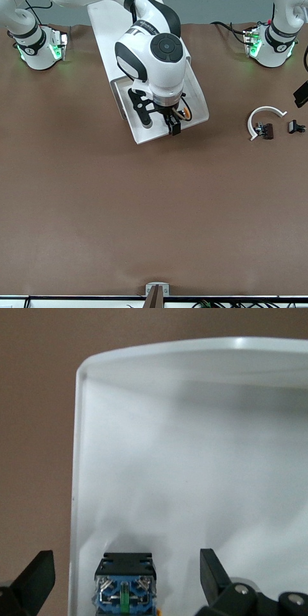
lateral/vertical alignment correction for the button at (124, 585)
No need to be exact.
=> 2 mm left and 26 mm down
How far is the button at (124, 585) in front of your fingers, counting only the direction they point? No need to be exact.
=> Roughly 5 mm
